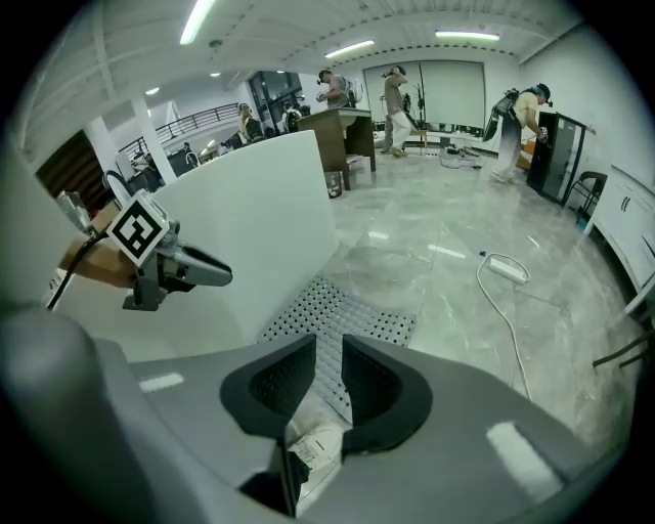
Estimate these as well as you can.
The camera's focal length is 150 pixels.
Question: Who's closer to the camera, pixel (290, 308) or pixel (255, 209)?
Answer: Pixel (255, 209)

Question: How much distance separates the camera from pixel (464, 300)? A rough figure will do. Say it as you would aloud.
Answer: Forty-six centimetres

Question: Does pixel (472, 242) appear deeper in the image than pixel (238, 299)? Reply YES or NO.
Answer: YES

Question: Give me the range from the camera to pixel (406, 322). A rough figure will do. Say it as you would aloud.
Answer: Forty-two centimetres

